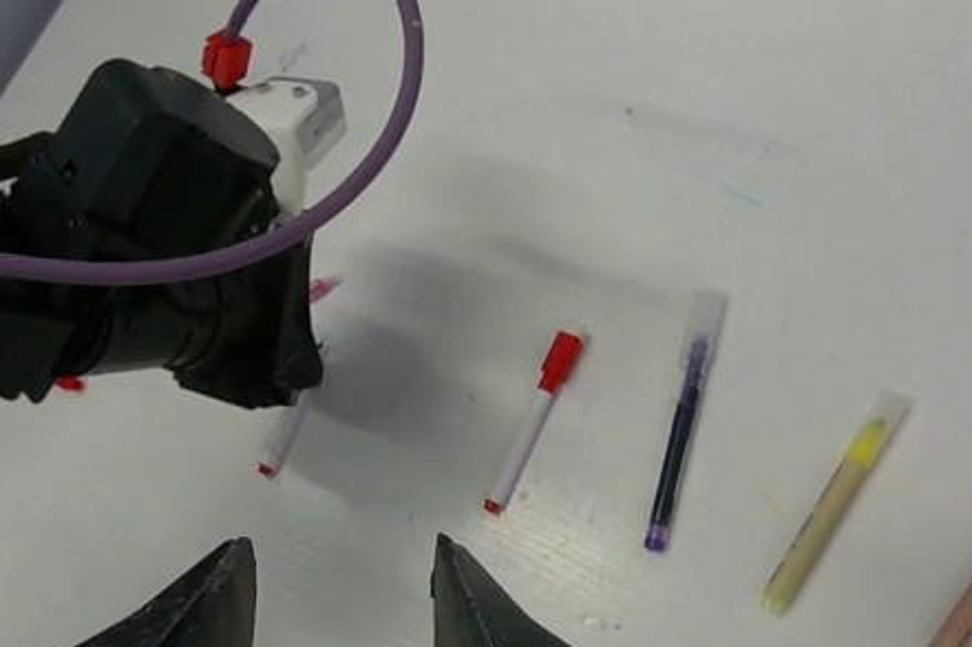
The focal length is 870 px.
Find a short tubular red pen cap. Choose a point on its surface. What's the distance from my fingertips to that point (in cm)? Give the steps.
Where the fingertips would meet: at (338, 562), depth ≈ 14.9 cm
Short tubular red pen cap: at (562, 358), depth ≈ 46.6 cm
Ahead = object depth − fingertip depth = 46.6 − 14.9 = 31.7 cm
Right of the fingertips ≈ 10.8 cm
Down from the fingertips ≈ -7.0 cm
Total distance = √(ahead² + right² + down²) = √(31.7² + 10.8² + (-7.0)²) = 34.2 cm
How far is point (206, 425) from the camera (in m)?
0.547
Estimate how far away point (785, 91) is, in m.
0.477
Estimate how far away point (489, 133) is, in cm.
53.6
